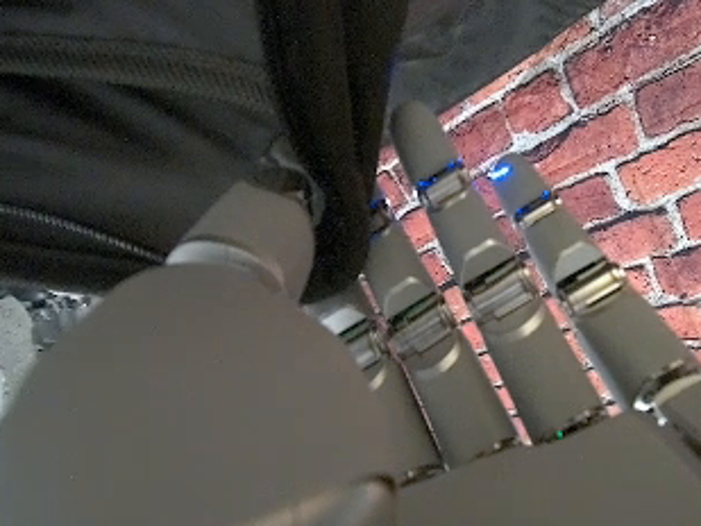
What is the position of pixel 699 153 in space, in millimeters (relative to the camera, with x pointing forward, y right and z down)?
(560, 417, -122)

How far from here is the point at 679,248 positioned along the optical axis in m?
0.612

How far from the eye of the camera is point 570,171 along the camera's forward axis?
2.164 feet

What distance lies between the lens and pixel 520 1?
0.302 m

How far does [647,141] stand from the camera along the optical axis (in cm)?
59.0

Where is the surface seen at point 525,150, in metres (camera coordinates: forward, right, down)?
(0.687, 0.245, -0.142)

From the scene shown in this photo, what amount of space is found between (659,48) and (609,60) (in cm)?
5.4

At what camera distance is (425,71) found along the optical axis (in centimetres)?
35.2

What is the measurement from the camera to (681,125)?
56.3cm

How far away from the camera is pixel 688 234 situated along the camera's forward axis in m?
0.599

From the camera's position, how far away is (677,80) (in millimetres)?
550

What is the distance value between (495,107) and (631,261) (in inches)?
10.73
